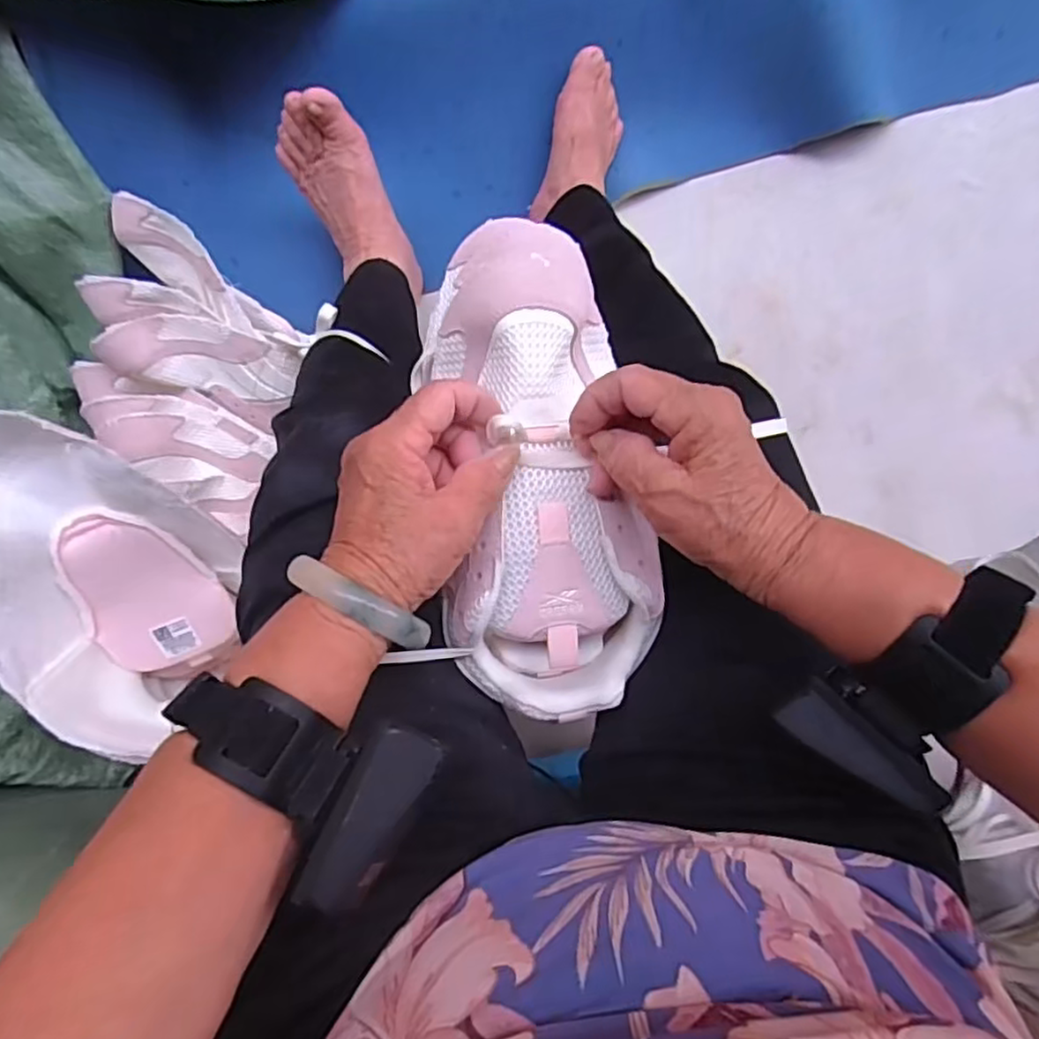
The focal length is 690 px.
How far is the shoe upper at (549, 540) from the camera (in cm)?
36.4
